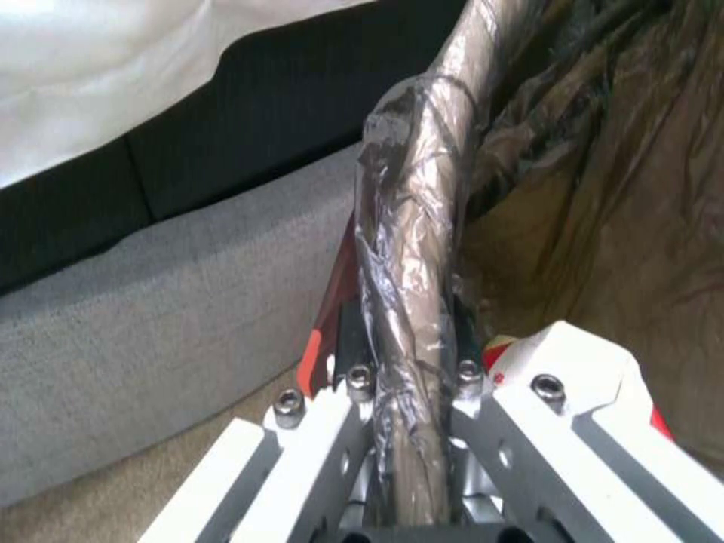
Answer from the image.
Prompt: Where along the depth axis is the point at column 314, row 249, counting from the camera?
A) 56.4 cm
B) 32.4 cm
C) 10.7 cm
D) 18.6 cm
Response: B

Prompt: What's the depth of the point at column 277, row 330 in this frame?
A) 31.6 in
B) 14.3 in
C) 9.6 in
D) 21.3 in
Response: B

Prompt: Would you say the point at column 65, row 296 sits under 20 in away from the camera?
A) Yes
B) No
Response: A

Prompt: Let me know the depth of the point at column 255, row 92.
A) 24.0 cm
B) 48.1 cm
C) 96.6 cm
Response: A

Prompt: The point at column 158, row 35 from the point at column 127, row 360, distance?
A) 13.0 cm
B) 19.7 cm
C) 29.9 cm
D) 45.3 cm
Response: B

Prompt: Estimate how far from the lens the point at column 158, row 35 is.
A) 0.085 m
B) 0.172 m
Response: B

